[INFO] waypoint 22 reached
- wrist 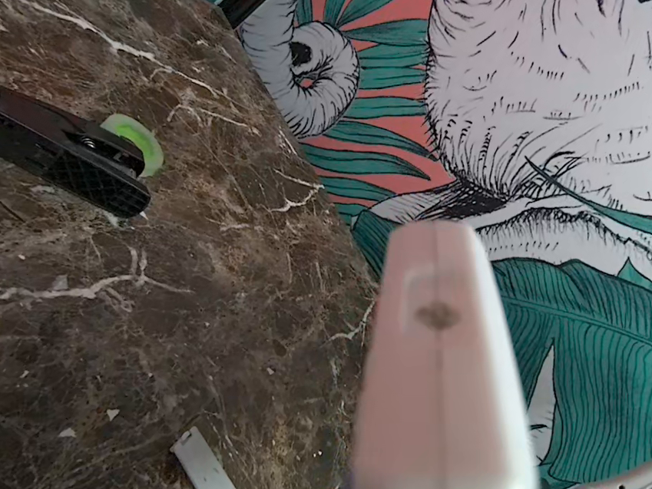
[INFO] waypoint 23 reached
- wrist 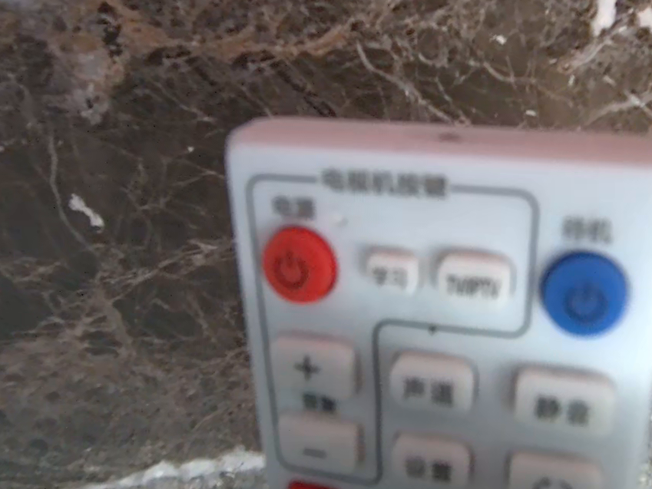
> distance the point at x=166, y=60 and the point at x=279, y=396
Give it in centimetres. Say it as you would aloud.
Ten centimetres.
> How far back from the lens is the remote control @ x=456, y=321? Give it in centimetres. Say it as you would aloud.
Five centimetres.
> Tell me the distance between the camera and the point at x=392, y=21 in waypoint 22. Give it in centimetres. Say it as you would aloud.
Eighty centimetres.
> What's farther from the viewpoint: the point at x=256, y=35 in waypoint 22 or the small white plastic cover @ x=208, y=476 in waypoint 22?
The point at x=256, y=35 in waypoint 22.
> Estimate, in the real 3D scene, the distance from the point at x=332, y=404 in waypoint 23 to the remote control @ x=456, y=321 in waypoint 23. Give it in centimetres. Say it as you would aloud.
Two centimetres.
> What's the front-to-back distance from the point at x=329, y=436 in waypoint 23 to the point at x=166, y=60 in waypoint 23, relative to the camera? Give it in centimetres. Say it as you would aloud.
Eight centimetres.
